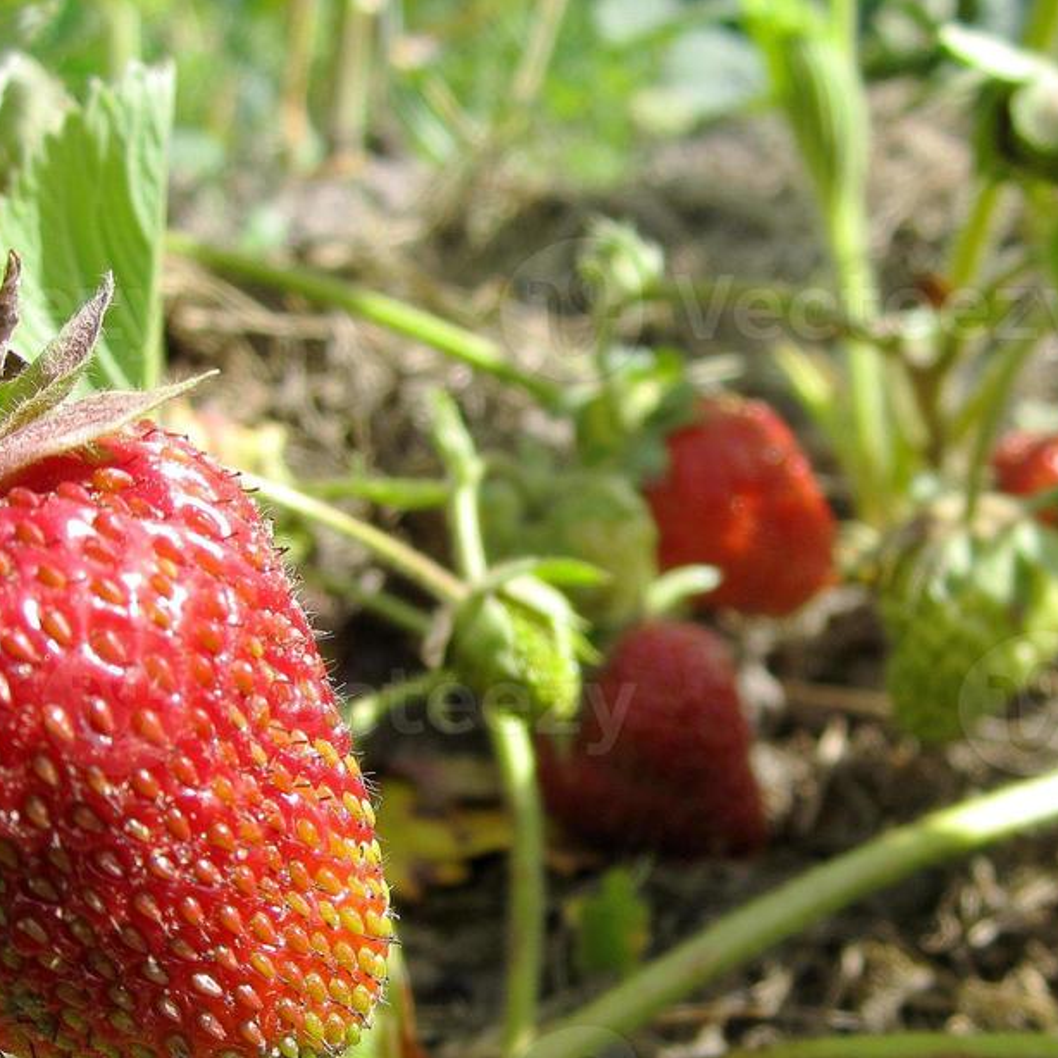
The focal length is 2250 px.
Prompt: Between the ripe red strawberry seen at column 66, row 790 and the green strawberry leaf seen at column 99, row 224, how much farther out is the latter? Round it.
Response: By about 4 cm.

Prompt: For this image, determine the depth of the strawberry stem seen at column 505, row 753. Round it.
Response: I'd estimate 19 cm.

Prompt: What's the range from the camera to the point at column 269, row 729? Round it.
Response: It's roughly 13 cm from the lens.

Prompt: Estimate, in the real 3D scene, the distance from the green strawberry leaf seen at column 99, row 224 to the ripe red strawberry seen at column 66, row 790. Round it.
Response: Looks like 6 cm.

